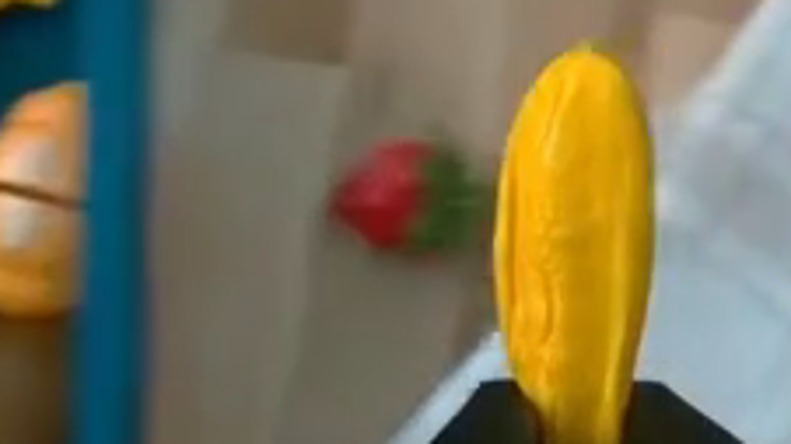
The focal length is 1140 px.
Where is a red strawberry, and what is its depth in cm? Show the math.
Position in the image: (404, 197)
Edges: (407, 141), (407, 249)
Size in pixels = 249 - 141 = 108 px
Real size ≈ 2.9 cm
Distance = focal length * real size / size in pixels = 1140 * 2.9 / 108 = 30.6 cm
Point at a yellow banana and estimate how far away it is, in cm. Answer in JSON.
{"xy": [575, 162], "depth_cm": 10.0}
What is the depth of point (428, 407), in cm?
30.3
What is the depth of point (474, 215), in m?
0.32
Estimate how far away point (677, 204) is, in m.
0.29
